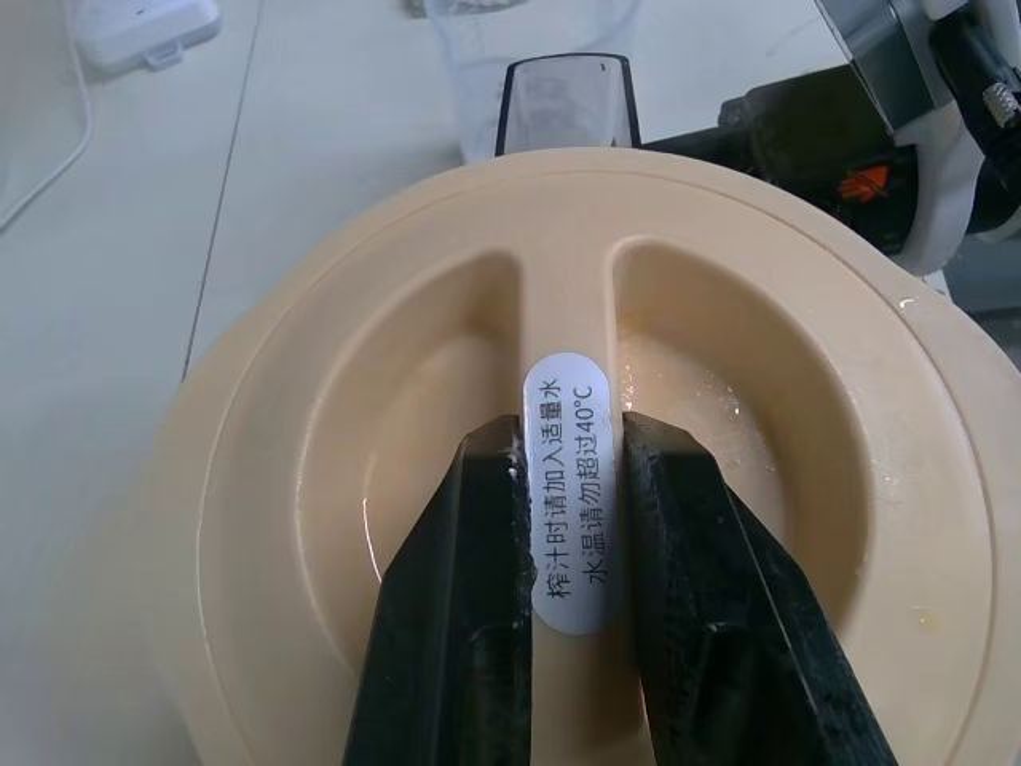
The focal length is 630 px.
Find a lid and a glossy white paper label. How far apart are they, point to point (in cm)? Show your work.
Lid: at (543, 527), depth ≈ 8.5 cm
Glossy white paper label: at (568, 463), depth ≈ 8.9 cm
Difference across the image ≈ 0.9 cm
Depth difference = 8.9 − 8.5 = 0.4 cm
Total distance = √(difference across the image² + depth difference²) = √(0.9² + 0.4²) = 1.0 cm
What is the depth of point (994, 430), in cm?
9.3
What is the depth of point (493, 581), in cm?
6.2
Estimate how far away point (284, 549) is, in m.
0.097
